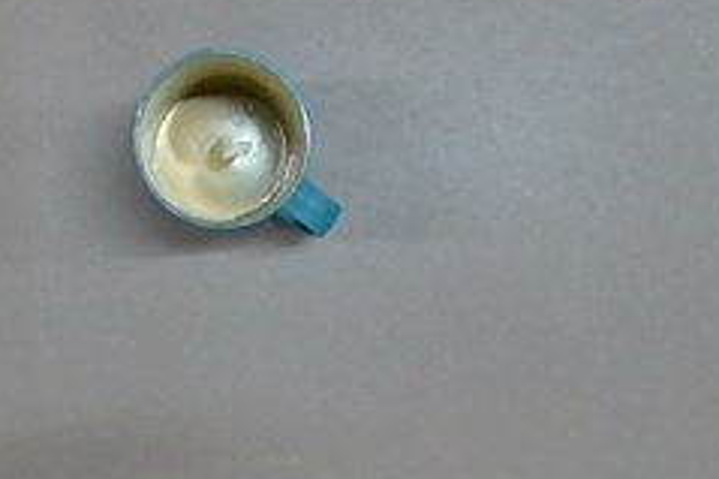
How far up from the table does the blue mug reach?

About 49mm

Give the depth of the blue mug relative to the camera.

About 622mm

